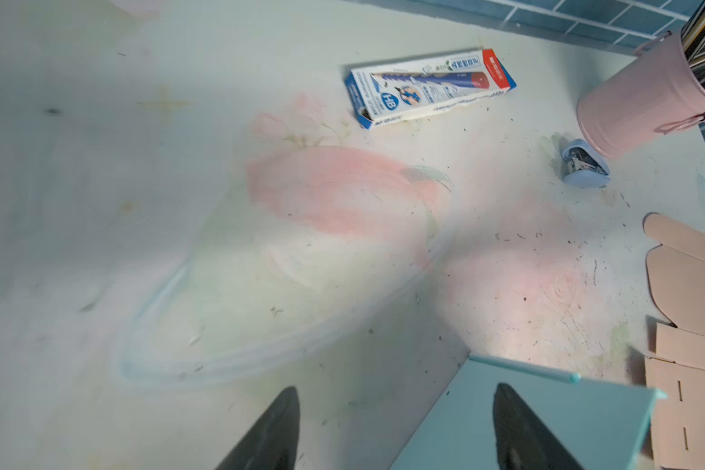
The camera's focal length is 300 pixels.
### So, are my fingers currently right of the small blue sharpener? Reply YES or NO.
NO

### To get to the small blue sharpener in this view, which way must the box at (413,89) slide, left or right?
right

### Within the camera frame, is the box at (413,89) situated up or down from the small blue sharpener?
up

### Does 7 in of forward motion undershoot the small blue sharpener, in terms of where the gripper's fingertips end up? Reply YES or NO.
YES

